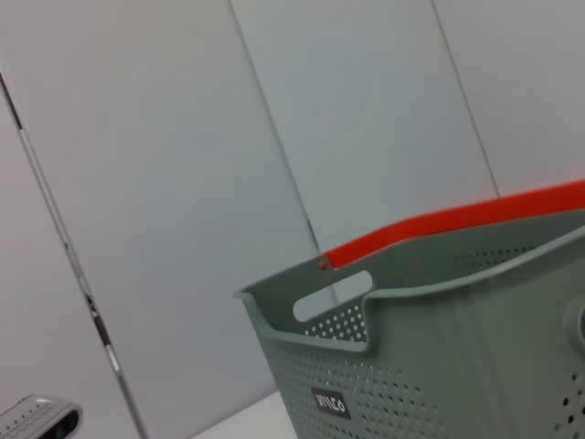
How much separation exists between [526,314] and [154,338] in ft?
2.05

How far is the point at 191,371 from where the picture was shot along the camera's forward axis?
83.0cm

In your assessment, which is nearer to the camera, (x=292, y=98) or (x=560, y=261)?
(x=560, y=261)

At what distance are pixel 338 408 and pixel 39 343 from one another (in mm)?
496

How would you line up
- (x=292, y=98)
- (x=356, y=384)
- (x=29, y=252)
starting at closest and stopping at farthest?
(x=356, y=384) < (x=29, y=252) < (x=292, y=98)

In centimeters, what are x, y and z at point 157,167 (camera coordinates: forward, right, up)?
(83.8, -21.2, 8.1)

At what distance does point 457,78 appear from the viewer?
0.59 meters

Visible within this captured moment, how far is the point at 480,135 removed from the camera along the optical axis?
58.7cm

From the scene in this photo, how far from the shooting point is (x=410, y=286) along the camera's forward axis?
67.7 cm

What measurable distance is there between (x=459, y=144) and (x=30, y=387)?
2.070 feet

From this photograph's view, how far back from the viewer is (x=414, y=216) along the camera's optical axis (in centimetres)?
67.4

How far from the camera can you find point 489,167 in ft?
1.93

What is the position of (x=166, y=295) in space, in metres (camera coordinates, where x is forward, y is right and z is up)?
(0.827, -0.195, -0.111)

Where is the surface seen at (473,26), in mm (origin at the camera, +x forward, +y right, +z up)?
(555, 175, 194)

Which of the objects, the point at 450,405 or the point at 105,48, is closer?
the point at 450,405

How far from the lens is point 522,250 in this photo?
54.9 cm

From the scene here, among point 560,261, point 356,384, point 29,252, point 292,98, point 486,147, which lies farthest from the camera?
point 292,98

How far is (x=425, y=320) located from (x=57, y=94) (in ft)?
2.22

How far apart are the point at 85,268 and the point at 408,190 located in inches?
18.10

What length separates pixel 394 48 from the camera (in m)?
0.65

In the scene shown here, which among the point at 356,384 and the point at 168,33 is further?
the point at 168,33

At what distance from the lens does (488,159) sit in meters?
0.59

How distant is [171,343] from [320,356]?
1.466 feet
